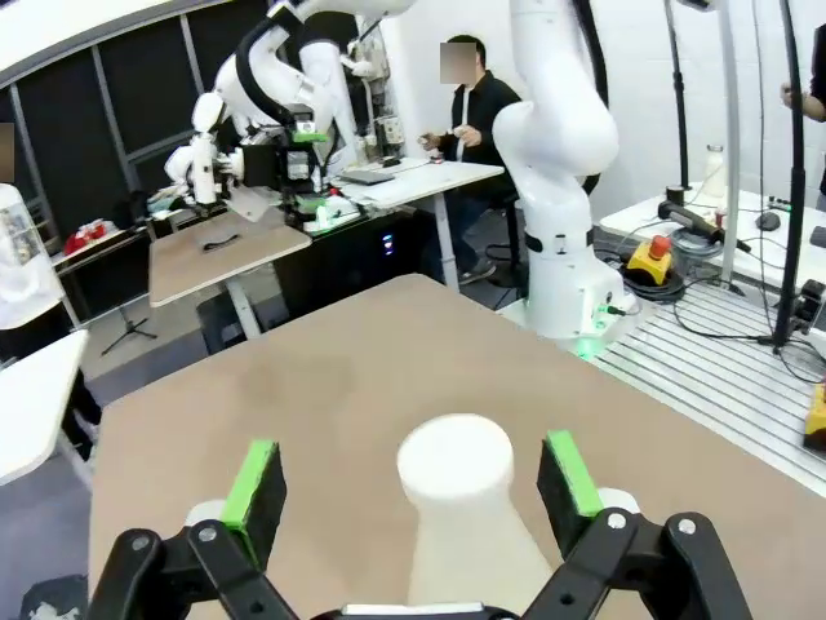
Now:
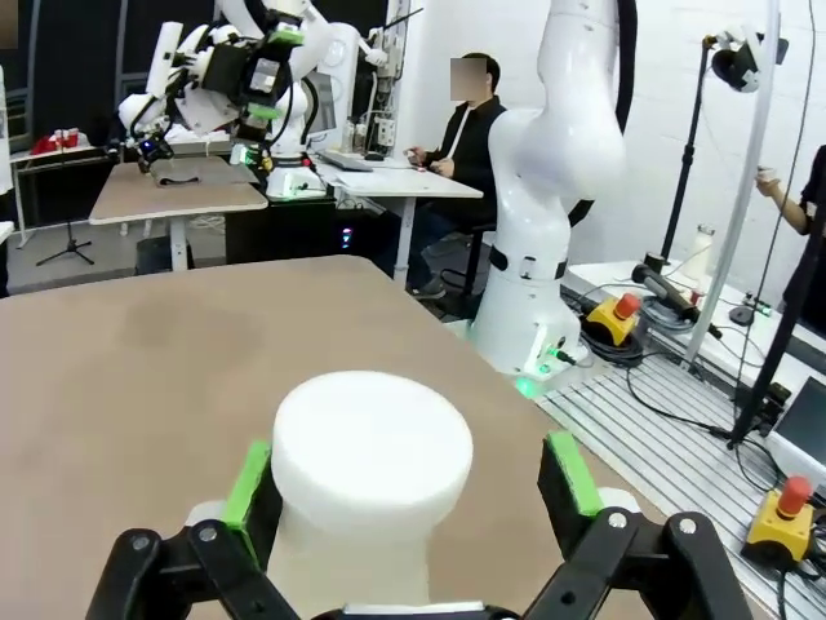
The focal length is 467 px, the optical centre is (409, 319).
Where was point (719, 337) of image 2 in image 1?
[748, 250]
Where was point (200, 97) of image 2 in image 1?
[244, 191]
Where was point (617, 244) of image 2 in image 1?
[642, 175]
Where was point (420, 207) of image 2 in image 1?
[449, 196]
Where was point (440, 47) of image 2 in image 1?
[417, 35]
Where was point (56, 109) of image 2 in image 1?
[74, 207]
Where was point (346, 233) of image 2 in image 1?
[386, 240]
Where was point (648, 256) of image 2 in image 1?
[668, 190]
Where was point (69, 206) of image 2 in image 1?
[112, 288]
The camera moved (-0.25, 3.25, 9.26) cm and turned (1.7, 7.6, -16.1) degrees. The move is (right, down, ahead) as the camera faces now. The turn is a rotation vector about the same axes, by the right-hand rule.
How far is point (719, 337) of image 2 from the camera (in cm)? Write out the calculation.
Match in image 1: (748, 250)
Lens distortion: too large to triangulate
Estimated depth: about 78.0 cm
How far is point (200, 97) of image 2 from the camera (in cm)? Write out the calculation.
Match in image 1: (244, 191)
Lens distortion: too large to triangulate
Estimated depth: about 42.4 cm
